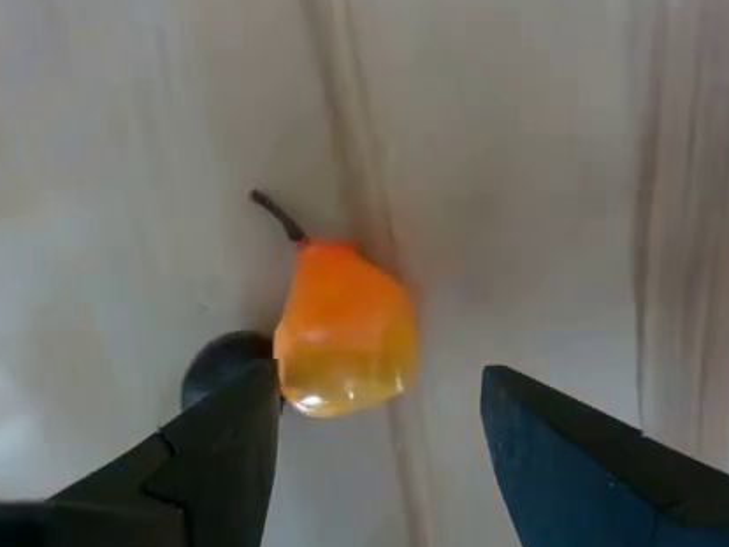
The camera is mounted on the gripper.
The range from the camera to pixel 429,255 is twelve centimetres.
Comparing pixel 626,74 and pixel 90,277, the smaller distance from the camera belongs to pixel 626,74.
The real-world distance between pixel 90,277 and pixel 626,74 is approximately thirteen centimetres.
